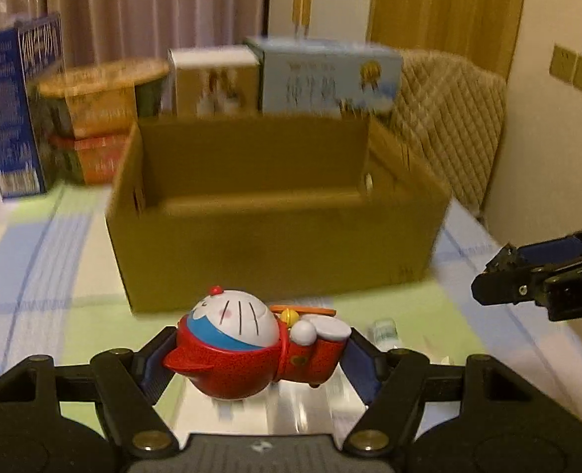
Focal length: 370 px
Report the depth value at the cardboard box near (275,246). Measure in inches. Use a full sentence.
The cardboard box near (275,246) sits 13.1 inches from the camera.
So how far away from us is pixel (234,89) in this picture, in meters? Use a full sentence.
Pixel (234,89) is at a depth of 0.545 meters.
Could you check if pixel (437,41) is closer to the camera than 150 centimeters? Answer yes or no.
yes
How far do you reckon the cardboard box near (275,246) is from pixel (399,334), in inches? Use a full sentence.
A string stretched from the cardboard box near (275,246) to pixel (399,334) would measure 6.7 inches.
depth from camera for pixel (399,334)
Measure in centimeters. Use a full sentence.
The z-distance from the camera to pixel (399,334) is 37.8 centimeters.
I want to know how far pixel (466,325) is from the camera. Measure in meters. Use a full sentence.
From where the picture was taken, pixel (466,325) is about 0.392 meters away.
